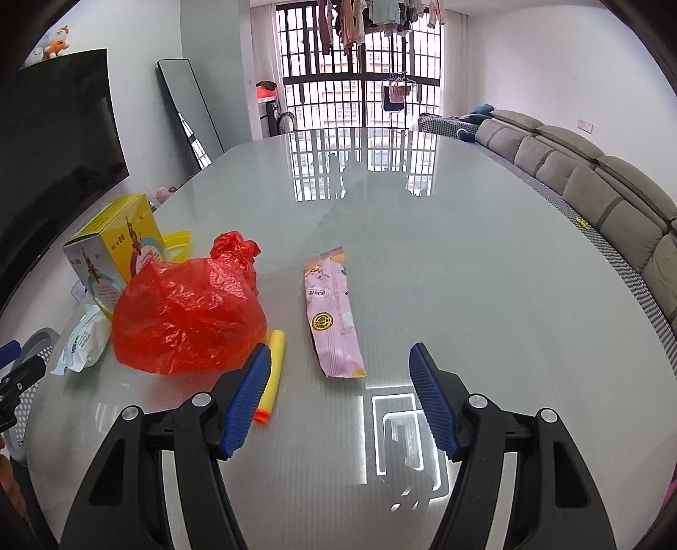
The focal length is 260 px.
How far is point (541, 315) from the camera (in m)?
0.20
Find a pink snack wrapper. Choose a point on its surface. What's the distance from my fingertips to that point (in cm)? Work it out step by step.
Where the fingertips would meet: at (341, 361), depth ≈ 12.9 cm
Pink snack wrapper: at (334, 322), depth ≈ 18.5 cm
Ahead = object depth - fingertip depth = 18.5 - 12.9 = 5.6 cm
Right of the fingertips ≈ -0.4 cm
Down from the fingertips ≈ -1.3 cm
Distance = sqrt(ahead^2 + right^2 + down^2) = sqrt(5.6^2 + (-0.4)^2 + (-1.3)^2) = 5.8 cm
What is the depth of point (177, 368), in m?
0.12
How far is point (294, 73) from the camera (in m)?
2.69
